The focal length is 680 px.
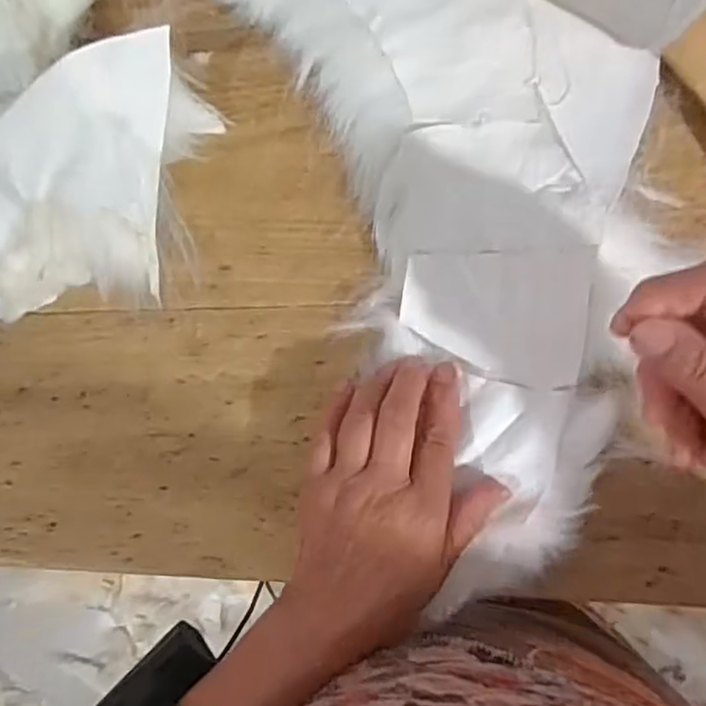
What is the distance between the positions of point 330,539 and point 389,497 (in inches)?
1.48

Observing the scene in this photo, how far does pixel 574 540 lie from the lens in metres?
0.381

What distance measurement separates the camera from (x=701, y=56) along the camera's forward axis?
0.381 m

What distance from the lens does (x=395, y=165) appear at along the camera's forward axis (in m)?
0.388

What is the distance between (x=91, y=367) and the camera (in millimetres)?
409

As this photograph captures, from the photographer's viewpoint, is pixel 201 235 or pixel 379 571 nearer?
pixel 379 571

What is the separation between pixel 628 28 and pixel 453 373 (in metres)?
0.199

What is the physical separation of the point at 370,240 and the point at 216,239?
9.3 centimetres

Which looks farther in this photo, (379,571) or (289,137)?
(289,137)

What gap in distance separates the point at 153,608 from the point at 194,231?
1.037 m

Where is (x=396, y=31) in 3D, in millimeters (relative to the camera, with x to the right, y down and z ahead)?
(22, -178, 385)

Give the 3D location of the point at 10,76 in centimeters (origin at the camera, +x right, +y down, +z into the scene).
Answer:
(-20.5, -16.4, 39.1)

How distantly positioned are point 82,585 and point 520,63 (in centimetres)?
121.0

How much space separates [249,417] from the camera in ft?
1.335

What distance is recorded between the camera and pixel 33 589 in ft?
3.975

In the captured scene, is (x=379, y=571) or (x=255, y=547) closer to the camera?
(x=379, y=571)

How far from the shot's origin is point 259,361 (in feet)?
1.336

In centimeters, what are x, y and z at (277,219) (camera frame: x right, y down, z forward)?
(-4.7, -8.0, 40.8)

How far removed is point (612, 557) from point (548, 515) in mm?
48

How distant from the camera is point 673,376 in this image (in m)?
0.275

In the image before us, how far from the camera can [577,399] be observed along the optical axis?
0.375m
